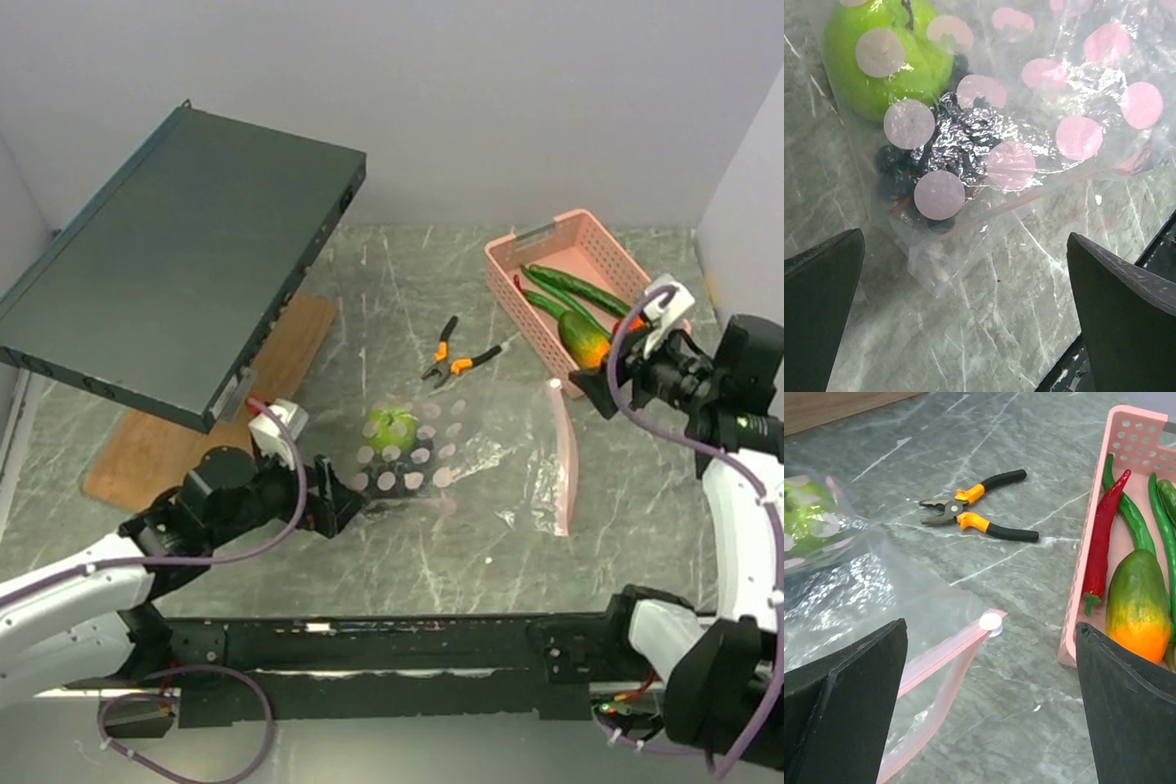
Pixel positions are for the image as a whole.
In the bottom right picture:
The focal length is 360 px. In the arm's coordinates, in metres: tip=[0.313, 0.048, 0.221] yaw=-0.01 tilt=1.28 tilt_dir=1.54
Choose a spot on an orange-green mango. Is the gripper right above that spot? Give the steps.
Orange-green mango: pixel (1138, 606)
Where the gripper would land: (985, 691)
Gap right in the picture ≈ 0.137 m
Gap up in the picture ≈ 0.069 m
Picture right, in the arm's axes = (cos(yaw), sin(yaw)) = (cos(-0.01), sin(-0.01)) = (1.000, -0.010)
Picture up, in the arm's axes = (-sin(yaw), cos(yaw)) = (0.010, 1.000)
Move = gap right * picture right + gap up * picture up = 0.137 * (1.000, -0.010) + 0.069 * (0.010, 1.000) = (0.138, 0.068) m
Target = tip + move = (0.313, 0.048) + (0.138, 0.068) = (0.451, 0.116) m
Distance to move = sqrt(0.138^2 + 0.068^2) = 0.154 m
Lined up (within 0.02 m)? 0.154 >= 0.02, so no
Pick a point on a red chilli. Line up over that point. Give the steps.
Red chilli: pixel (1103, 535)
Where the gripper would land: (985, 691)
Gap right in the picture ≈ 0.127 m
Gap up in the picture ≈ 0.167 m
Picture right, in the arm's axes = (cos(yaw), sin(yaw)) = (cos(-0.01), sin(-0.01)) = (1.000, -0.010)
Picture up, in the arm's axes = (-sin(yaw), cos(yaw)) = (0.010, 1.000)
Move = gap right * picture right + gap up * picture up = 0.127 * (1.000, -0.010) + 0.167 * (0.010, 1.000) = (0.129, 0.166) m
Target = tip + move = (0.313, 0.048) + (0.129, 0.166) = (0.442, 0.214) m
Distance to move = sqrt(0.129^2 + 0.166^2) = 0.210 m
Lined up already (within 0.02 m)? 0.210 >= 0.02, so no
